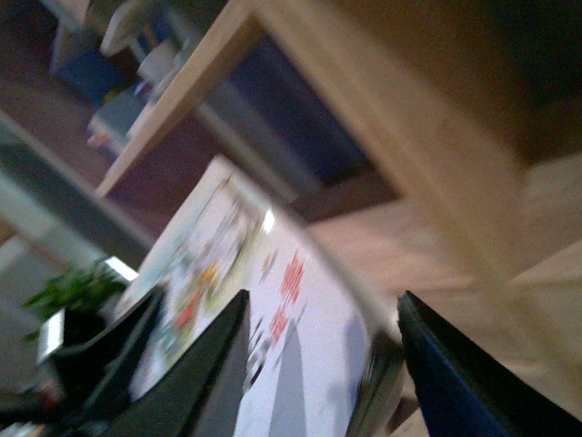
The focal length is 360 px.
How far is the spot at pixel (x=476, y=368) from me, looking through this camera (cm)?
7.0
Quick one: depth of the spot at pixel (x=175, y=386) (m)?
0.065
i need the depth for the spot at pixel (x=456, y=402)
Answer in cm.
7.1
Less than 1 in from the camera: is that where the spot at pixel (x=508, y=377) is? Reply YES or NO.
NO.
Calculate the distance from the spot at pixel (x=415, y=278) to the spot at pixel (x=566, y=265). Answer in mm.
152
